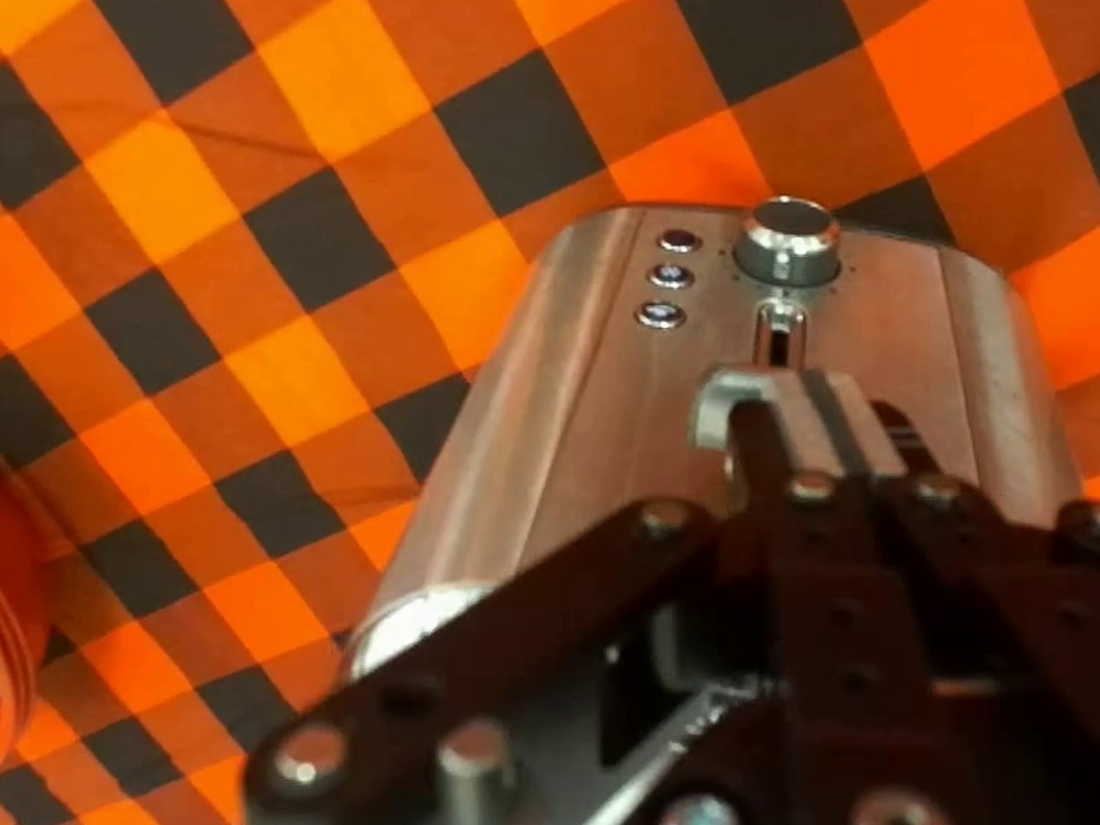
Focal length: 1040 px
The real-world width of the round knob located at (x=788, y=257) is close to 2.4 centimetres.
